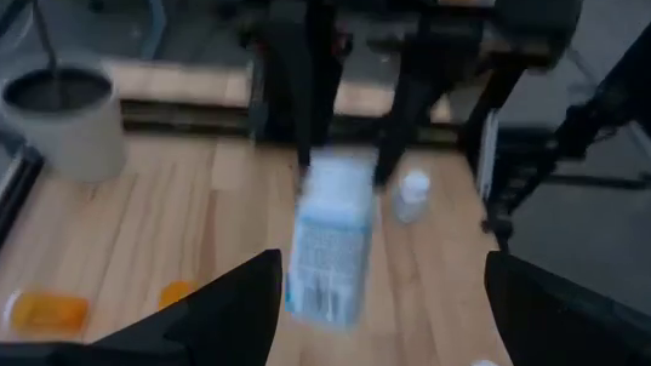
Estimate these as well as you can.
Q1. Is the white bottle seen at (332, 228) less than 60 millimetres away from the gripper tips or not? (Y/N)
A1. N

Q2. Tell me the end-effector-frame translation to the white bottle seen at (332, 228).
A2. left 21 millimetres, down 21 millimetres, forward 80 millimetres

